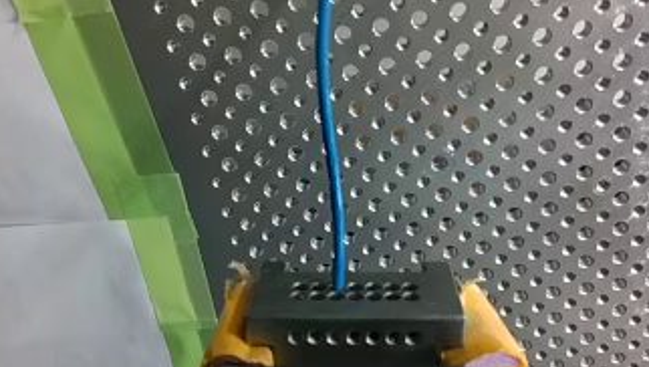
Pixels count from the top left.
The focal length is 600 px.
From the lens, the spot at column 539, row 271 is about 37.3 centimeters away.
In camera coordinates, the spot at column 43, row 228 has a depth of 38.9 centimeters.
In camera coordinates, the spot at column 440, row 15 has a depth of 31.4 centimeters.
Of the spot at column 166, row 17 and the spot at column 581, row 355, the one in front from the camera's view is the spot at column 166, row 17.
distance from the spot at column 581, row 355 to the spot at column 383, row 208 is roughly 17.3 centimeters
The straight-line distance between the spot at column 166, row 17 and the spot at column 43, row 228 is 16.2 centimeters.
